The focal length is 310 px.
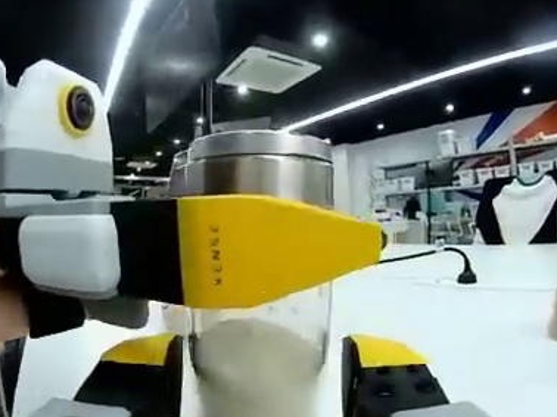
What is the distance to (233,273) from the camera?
6.6 centimetres

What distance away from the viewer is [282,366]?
93 mm

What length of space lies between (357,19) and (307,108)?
234.9 cm

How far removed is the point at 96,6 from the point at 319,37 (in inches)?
91.00

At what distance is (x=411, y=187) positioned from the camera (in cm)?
501.5

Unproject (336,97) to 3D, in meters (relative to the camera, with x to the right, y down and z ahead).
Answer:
(0.925, -1.722, 4.598)

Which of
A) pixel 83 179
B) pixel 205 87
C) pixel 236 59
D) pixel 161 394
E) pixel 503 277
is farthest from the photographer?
pixel 236 59

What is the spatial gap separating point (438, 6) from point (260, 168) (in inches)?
133.58

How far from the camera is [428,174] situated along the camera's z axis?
11.588ft

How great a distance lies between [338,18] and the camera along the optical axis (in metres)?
2.67

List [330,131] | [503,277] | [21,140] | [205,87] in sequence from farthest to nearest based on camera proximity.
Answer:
[330,131] > [205,87] > [503,277] > [21,140]

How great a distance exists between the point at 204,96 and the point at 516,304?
40.13 inches

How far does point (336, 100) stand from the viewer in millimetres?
4721

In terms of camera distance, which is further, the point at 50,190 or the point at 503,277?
the point at 503,277

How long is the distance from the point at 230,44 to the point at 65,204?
350.8cm

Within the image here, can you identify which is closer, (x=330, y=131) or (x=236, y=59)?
(x=236, y=59)

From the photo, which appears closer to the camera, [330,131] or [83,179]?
[83,179]

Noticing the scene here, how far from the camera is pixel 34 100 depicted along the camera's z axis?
0.307ft

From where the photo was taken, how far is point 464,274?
44.7cm

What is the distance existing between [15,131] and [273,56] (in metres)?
3.23

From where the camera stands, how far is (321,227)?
6.9cm

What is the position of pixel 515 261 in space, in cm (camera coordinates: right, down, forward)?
(55.2, 12.8, 56.2)

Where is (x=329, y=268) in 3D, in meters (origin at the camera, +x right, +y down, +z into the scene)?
(0.012, 0.014, 0.070)
